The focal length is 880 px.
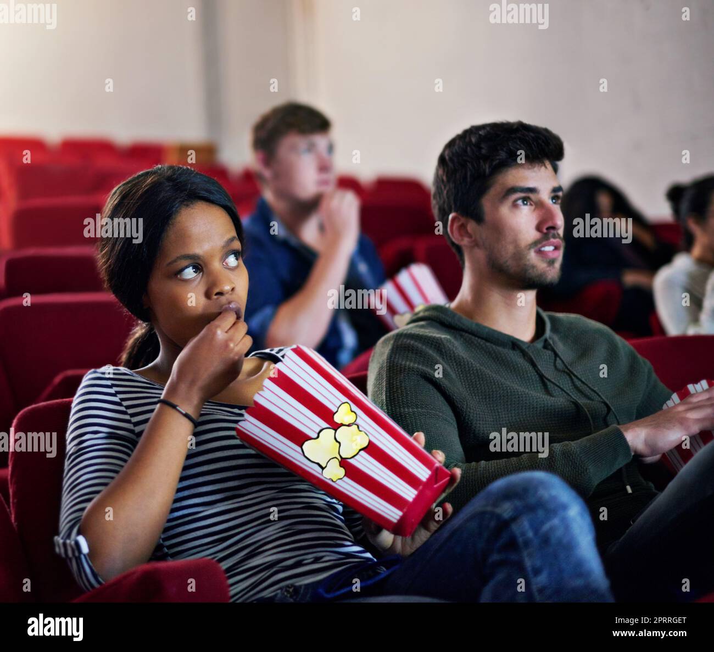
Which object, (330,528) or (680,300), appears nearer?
(330,528)

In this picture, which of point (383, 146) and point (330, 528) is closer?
point (330, 528)

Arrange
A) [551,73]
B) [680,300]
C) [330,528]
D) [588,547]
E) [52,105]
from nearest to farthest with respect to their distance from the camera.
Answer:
[588,547] → [330,528] → [680,300] → [551,73] → [52,105]

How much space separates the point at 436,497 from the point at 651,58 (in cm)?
319

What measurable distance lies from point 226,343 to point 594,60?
3.47 m

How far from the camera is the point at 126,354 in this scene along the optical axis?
54.4 inches

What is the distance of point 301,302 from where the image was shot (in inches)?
87.2

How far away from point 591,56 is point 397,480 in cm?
351

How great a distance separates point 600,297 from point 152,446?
6.67 feet

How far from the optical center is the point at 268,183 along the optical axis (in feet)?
8.34

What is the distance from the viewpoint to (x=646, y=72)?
3818 mm

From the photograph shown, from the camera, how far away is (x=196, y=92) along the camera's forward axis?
318 inches

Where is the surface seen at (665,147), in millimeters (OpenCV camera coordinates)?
(1365, -789, 3867)

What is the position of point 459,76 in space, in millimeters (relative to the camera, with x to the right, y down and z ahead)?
(603, -1471, 5152)

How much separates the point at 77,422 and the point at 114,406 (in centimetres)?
5

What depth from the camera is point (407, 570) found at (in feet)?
3.71

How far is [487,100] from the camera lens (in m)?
4.89

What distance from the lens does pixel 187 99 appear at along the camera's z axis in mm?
8023

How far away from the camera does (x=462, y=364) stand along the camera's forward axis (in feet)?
4.73

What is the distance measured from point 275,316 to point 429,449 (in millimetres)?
977

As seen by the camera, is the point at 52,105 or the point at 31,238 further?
the point at 52,105

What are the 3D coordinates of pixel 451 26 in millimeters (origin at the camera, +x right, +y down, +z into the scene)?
(559, -1770, 5164)

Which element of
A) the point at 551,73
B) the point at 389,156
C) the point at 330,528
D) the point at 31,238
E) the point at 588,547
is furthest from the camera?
the point at 389,156
